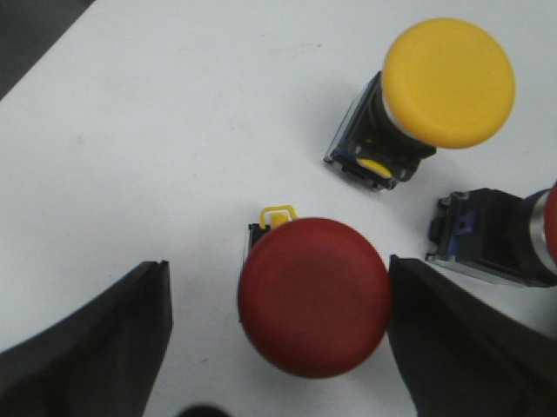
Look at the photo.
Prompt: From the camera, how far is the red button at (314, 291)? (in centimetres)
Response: 10.2 centimetres

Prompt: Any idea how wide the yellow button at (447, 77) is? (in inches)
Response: 1.5 inches

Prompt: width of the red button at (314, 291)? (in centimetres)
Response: 3.7 centimetres

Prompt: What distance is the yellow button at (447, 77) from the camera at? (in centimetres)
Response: 11.9 centimetres

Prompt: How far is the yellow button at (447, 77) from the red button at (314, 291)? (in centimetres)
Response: 6.9 centimetres

